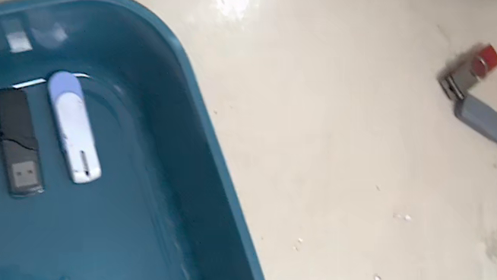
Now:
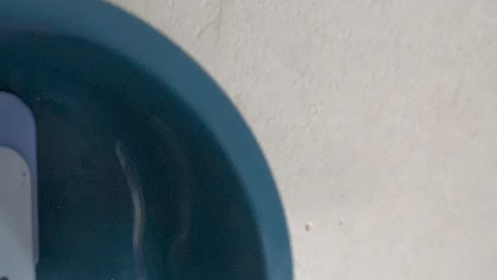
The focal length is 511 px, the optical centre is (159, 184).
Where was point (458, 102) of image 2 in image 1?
[266, 40]
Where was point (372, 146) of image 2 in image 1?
[233, 68]
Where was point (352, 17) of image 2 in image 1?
[202, 15]
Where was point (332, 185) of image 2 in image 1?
[220, 89]
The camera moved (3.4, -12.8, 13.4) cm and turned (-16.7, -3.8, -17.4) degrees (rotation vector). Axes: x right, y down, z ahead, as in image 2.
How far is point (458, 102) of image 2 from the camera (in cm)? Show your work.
Same point in image 1: (266, 40)
Lens distortion: small, but non-square pixels can throw off triangulation
Estimated depth ~ 16.2 cm
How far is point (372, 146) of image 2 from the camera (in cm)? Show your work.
Same point in image 1: (233, 68)
Lens distortion: small, but non-square pixels can throw off triangulation
Estimated depth ~ 15.8 cm
